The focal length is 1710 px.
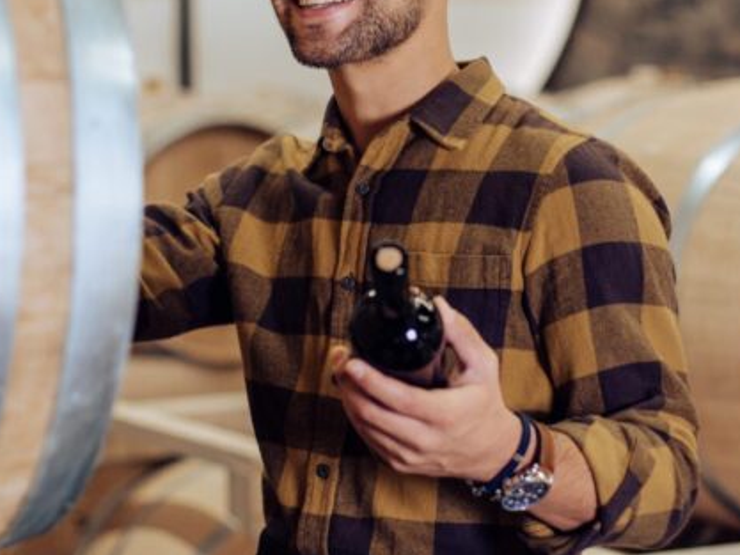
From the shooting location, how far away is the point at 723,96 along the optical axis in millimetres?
2809

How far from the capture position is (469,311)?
62.9 inches

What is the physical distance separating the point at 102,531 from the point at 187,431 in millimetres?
421

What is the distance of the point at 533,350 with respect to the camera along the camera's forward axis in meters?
1.61

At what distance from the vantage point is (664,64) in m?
7.27

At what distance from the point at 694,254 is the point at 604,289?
3.22 feet

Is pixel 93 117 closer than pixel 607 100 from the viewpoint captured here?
Yes

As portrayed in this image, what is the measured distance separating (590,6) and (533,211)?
5725 millimetres

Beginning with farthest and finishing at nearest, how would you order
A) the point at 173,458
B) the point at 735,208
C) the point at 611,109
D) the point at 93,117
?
the point at 173,458, the point at 611,109, the point at 735,208, the point at 93,117

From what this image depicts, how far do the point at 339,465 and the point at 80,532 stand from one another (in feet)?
7.26

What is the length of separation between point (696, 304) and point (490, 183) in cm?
94

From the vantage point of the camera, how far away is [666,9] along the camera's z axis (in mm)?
7236

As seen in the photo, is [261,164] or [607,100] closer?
[261,164]

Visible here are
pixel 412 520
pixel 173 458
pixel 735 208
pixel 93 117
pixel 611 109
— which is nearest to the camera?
pixel 93 117

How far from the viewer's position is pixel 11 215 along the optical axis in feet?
3.88

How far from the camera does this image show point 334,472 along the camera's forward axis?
163cm

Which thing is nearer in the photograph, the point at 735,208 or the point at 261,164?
the point at 261,164

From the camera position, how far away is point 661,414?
1.55 m

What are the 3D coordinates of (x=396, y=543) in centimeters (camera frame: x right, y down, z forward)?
(2, 25, 160)

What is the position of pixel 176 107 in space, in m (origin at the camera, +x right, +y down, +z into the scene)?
(-0.43, -0.38, 3.83)

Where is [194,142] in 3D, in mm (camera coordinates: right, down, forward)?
(-374, -287, 3635)

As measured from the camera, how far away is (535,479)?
4.70 ft

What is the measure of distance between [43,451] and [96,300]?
128 mm
